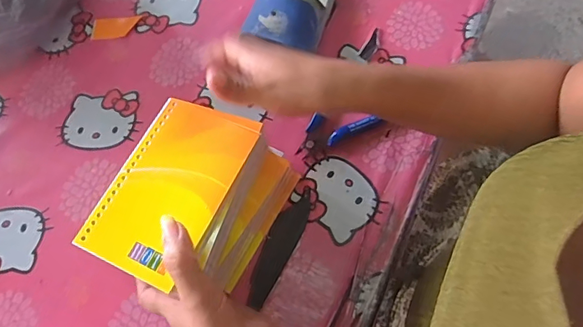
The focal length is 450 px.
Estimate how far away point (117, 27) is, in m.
0.536
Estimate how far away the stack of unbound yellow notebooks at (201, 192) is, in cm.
35.6
